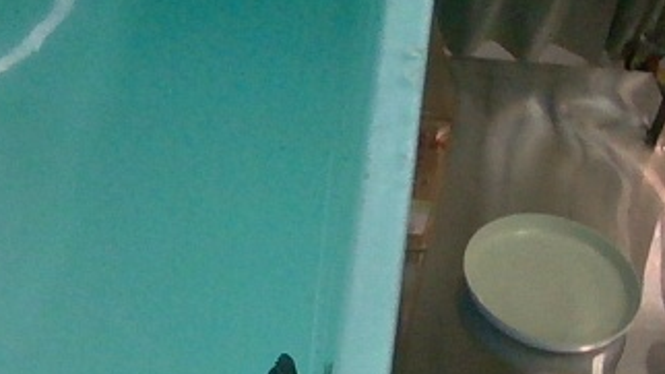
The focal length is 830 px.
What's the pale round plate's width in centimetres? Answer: 19.1 centimetres
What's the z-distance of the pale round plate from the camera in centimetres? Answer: 92.3 centimetres
